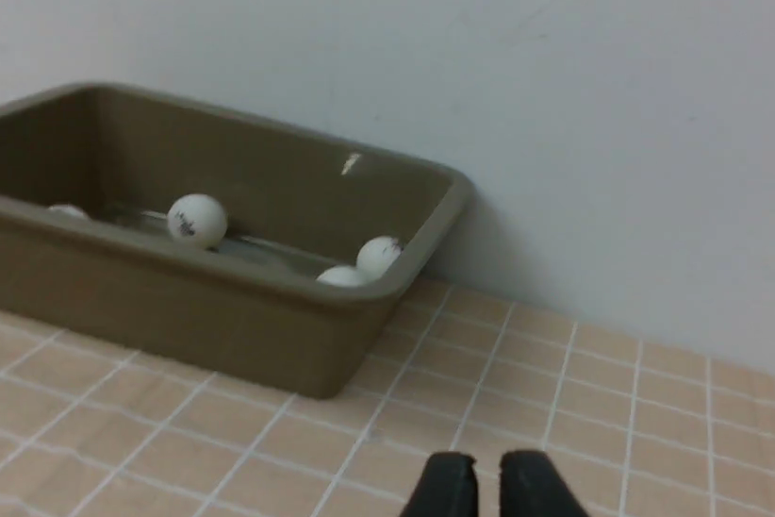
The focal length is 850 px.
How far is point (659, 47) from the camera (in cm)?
53.3
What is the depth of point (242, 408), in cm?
48.3
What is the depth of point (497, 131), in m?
0.591
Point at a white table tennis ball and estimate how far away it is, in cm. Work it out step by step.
Pixel: (195, 214)
Endpoints: (167, 221), (226, 221)
Span in pixels = 226 - 167 = 59 px
Actual span: about 4.1 cm
Depth = focal length * actual span / span in pixels = 850 * 4.1 / 59 = 59.1 cm
